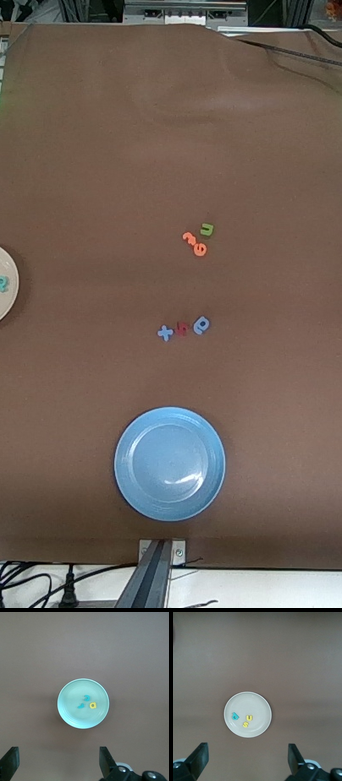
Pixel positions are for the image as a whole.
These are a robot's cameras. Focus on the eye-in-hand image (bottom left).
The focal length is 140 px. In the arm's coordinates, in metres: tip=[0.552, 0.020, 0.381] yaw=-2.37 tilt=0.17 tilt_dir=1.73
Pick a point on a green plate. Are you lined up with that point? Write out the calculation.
Green plate: at (67, 717)
Going straight down, the gripper lands at: (75, 691)
Gap right in the image ≈ -0.032 m
Gap up in the image ≈ -0.103 m
Image right, in the arm's axes = (cos(yaw), sin(yaw)) = (cos(-2.37), sin(-2.37)) = (-0.717, -0.697)
Image up, in the arm's axes = (-sin(yaw), cos(yaw)) = (0.697, -0.717)
Move = gap right · image right + gap up · image up = -0.032 · (-0.717, -0.697) + (-0.103) · (0.697, -0.717) = (-0.049, 0.096) m
Goal = tip + move = (0.552, 0.020) + (-0.049, 0.096) = (0.503, 0.116) m
Distance to move = √((-0.049)² + 0.096²) = 0.108 m
Lined up (within 0.02 m)? 0.108 ≥ 0.02, so no
